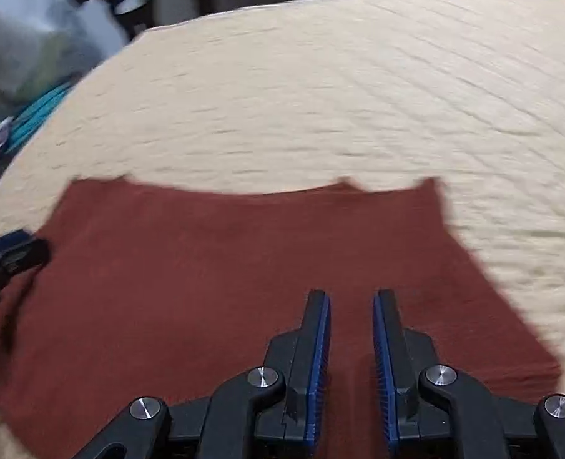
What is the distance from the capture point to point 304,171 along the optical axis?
0.774 ft

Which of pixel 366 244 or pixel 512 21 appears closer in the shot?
pixel 366 244

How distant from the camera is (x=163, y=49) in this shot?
1.701 feet

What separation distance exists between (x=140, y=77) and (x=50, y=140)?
15.6 cm

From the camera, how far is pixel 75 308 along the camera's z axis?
199 mm

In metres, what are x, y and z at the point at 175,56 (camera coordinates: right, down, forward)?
(-0.154, -0.230, 0.470)

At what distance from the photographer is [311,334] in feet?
0.321

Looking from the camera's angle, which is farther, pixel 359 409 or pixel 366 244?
pixel 366 244

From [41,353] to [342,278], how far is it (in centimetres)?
18.4

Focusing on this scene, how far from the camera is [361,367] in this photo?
0.135 meters

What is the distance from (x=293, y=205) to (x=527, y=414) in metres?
0.159

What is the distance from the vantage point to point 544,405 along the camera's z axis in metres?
0.059

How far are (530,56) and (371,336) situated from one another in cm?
26.3

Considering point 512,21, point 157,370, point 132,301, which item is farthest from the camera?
point 512,21

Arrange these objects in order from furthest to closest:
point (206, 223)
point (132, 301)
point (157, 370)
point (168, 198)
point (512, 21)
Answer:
point (512, 21)
point (168, 198)
point (206, 223)
point (132, 301)
point (157, 370)

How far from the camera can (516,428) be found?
6.0 centimetres

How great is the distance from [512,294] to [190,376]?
143 mm

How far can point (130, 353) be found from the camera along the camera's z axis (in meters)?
0.170

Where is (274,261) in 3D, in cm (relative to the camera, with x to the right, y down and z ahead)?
(-0.4, 1.5, 18.3)

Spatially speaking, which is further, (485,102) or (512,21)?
(512,21)

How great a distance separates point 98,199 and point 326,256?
0.628ft

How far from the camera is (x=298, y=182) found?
23.1 centimetres

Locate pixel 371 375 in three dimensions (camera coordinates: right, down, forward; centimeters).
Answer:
(3.1, 5.4, 13.2)
